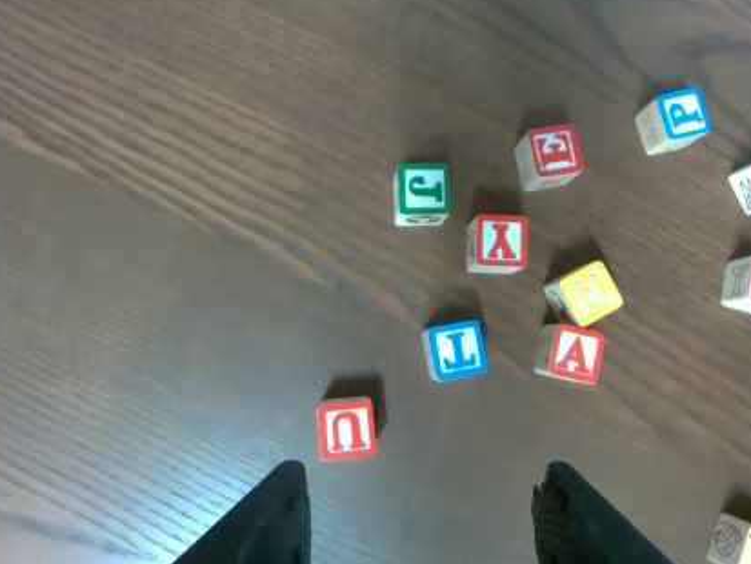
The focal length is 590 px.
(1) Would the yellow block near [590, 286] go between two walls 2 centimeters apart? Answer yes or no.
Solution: no
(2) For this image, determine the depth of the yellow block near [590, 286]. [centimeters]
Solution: around 34.4 centimeters
